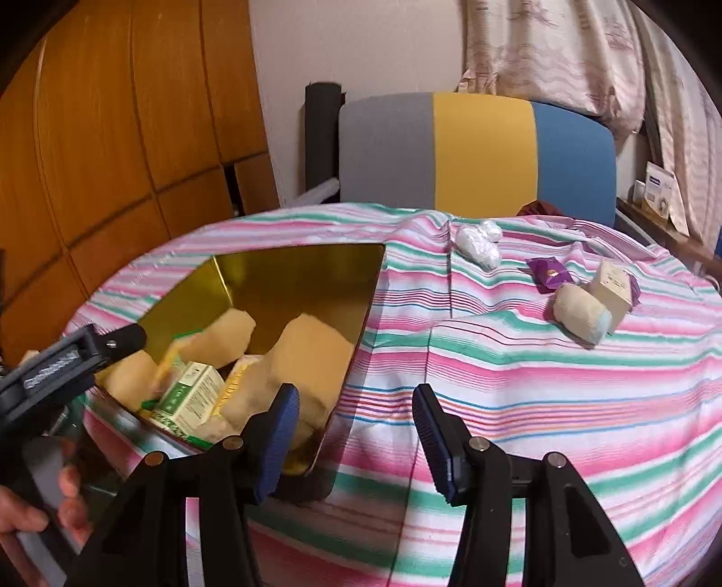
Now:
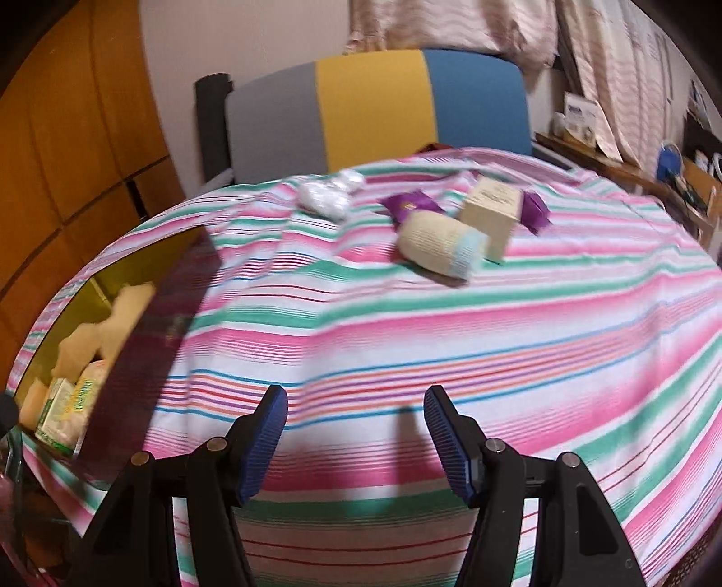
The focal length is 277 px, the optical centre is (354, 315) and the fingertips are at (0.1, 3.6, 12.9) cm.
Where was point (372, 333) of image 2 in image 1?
[543, 375]
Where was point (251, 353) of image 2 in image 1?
[456, 378]
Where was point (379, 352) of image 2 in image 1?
[551, 390]
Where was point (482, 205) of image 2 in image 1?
[609, 288]
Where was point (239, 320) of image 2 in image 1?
[443, 348]
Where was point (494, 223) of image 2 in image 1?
[615, 304]
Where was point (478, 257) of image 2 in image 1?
[605, 329]
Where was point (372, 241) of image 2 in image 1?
[526, 298]
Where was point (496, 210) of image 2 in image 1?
[618, 294]
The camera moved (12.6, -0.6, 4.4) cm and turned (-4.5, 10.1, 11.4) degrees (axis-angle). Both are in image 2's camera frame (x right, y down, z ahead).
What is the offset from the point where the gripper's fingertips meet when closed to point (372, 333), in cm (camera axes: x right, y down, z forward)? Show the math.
Same point in image 1: (543, 375)
Lens distortion: too large to triangulate
Depth ≈ 18.6 cm
Right of the camera = (x − centre x) × depth ÷ focal length = (372 − 354) × 18.6 ÷ 277 = 1.2 cm
Down from the camera = (y − centre y) × depth ÷ focal length = (333 − 315) × 18.6 ÷ 277 = 1.2 cm
Offset = (right, down, depth) − fingertips = (1.2, 1.2, 18.6) − (0.1, 3.6, 12.9) = (1.1, -2.4, 5.7) cm
Between the fingers? no
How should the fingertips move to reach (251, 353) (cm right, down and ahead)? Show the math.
Same point in image 1: (456, 378)
Lens distortion: too large to triangulate
Depth ≈ 18.5 cm
Right of the camera ≈ -7.2 cm
Down from the camera ≈ 2.7 cm
Offset = (right, down, depth) − fingertips = (-7.2, 2.7, 18.5) − (0.1, 3.6, 12.9) = (-7.3, -0.9, 5.6) cm
Between the fingers? no
